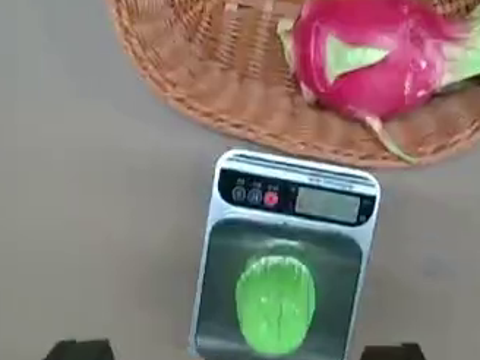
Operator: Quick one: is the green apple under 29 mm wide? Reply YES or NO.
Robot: NO
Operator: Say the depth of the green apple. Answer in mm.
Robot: 438
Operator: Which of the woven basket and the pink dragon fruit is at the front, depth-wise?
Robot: pink dragon fruit
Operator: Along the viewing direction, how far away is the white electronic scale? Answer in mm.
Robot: 504
